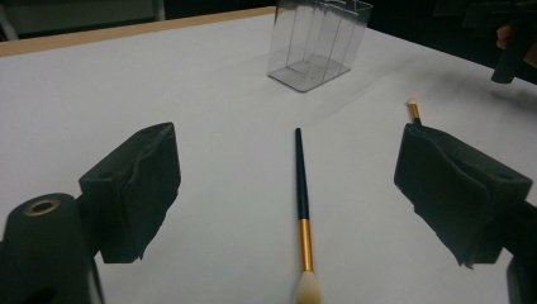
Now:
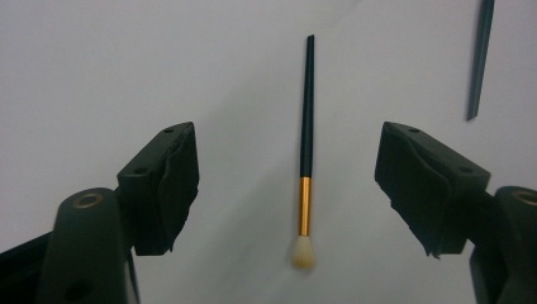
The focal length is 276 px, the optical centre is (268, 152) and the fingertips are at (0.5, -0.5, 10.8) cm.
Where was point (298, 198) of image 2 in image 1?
[298, 238]
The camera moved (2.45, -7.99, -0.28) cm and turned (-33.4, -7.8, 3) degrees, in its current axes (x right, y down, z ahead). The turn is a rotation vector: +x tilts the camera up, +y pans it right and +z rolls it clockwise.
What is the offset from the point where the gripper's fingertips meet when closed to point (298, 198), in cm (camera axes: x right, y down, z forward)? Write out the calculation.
Match in image 1: (298, 238)
Lens distortion: small
With the camera's turn undone = (298, 238) rotated by (33.4, 7.8, -3) degrees = (338, 69)
Disparity in y = 69 - 198 = -129 px
Pixels from centre = 69 - 152 = -83 px
Depth = (focal length * move down - pixels from centre * move ahead) / disparity = (276 * (-7.99) - (-83) * (-0.28)) / (-129) = (-2205.24 - 23.24) / (-129) = -2228.48 / (-129) = 17.3 cm
Right of the camera = (x - centre x) * depth / focal length = (298 - 268) * 17.3 / 276 = 1.9 cm
Down from the camera = (y - centre y) * depth / focal length = (198 - 152) * 17.3 / 276 = 2.9 cm
From the fingertips = (right, down, depth) - fingertips = (1.9, 2.9, 17.3) - (0.5, -0.5, 10.8) = (1.4, 3.4, 6.5) cm
If I closed now, would that point be between the fingertips? no
